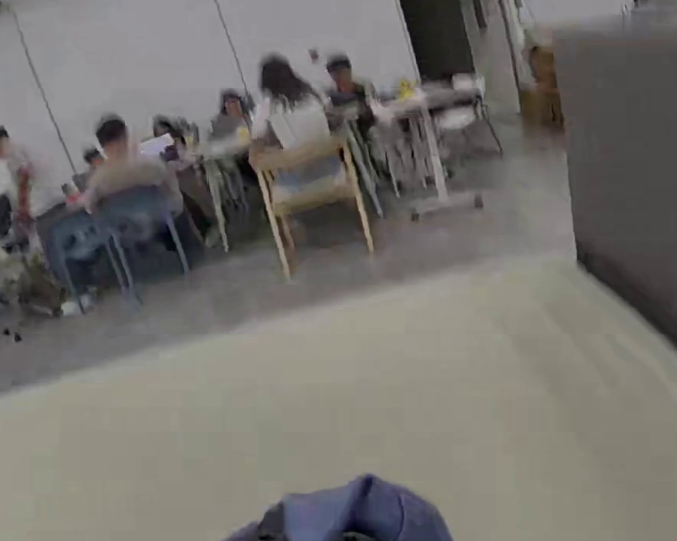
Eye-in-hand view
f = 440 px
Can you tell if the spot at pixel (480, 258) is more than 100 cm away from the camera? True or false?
True.
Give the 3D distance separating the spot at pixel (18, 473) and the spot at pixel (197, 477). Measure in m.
0.486 m.
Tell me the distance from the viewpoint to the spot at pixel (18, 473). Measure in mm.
697 mm.
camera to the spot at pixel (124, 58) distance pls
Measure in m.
4.765 m.
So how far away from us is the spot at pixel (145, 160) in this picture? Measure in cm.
247.5 cm.
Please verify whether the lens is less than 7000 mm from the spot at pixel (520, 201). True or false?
True.
